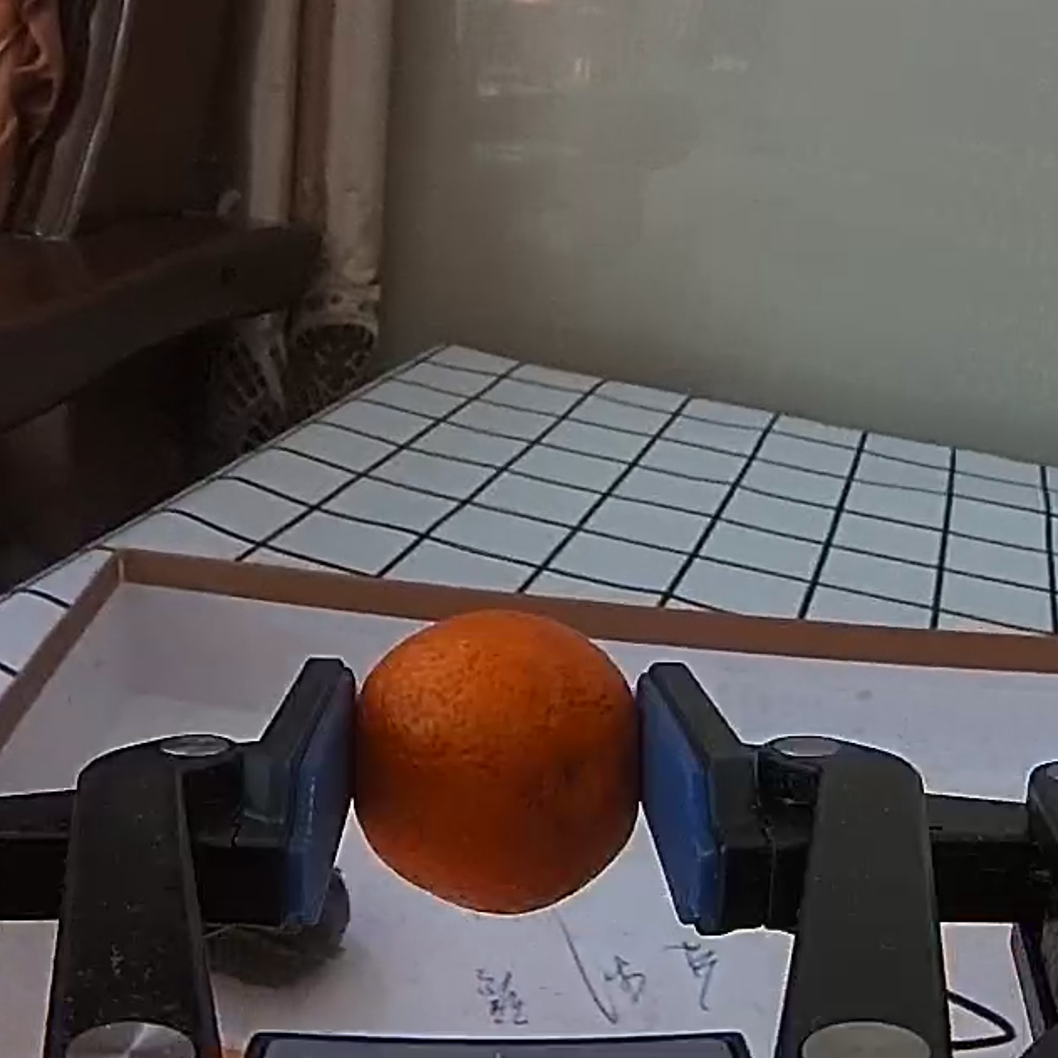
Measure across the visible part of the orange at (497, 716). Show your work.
Actual size ~ 3.6 cm
Edges: (497, 607), (497, 916)
Apparent size = 916 - 607 = 309 px
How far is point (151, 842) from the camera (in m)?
0.084
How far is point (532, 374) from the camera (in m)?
0.668
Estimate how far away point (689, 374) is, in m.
0.696
